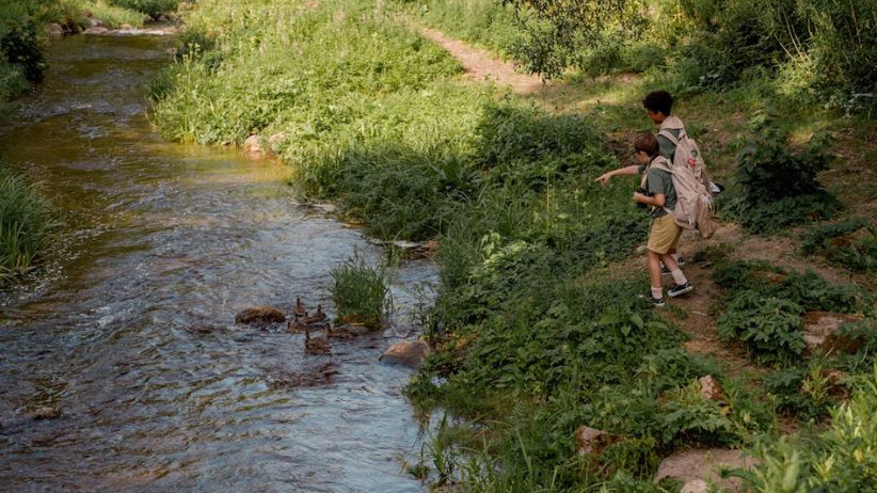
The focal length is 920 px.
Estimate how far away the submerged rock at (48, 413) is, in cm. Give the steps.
Endpoints: (32, 414), (62, 412)
Real size: about 19.1 cm
Size in pixels = sqrt((62 - 32)^2 + (414 - 412)^2) = 30 px
Depth = focal length * real size / size in pixels = 920 * 19.1 / 30 = 585.7 cm
